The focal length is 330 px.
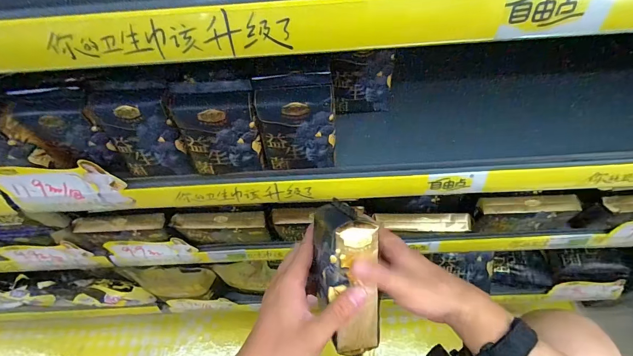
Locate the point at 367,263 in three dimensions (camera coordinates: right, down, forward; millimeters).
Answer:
(43, 73, 281)

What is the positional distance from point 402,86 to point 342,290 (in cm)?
32.0

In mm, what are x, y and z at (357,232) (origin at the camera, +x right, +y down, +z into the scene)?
(37, 49, 292)

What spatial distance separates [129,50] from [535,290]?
93.9cm

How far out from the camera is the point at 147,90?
36.8 cm

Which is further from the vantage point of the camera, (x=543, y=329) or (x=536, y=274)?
(x=536, y=274)

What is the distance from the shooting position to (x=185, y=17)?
25.1 cm

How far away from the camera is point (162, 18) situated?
25.2 centimetres

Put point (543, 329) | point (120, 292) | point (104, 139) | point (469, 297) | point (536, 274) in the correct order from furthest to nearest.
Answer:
point (536, 274) > point (120, 292) > point (104, 139) > point (543, 329) > point (469, 297)

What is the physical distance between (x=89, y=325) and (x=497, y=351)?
3.464 ft

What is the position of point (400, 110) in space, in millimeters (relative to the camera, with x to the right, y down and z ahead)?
(128, -102, 501)

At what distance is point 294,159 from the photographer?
0.423 m

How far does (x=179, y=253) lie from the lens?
2.166ft

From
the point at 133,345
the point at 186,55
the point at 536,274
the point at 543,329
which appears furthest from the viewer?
the point at 133,345

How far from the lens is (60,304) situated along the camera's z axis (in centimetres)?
76.2

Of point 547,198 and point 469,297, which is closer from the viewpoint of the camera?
point 469,297

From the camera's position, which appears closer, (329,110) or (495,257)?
(329,110)

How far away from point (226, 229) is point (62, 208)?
246 mm

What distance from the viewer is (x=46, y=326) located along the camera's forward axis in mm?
942

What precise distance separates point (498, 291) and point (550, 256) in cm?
14.4

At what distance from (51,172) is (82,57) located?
0.787ft

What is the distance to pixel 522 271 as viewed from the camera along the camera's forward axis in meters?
0.793

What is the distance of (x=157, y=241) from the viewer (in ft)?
2.005
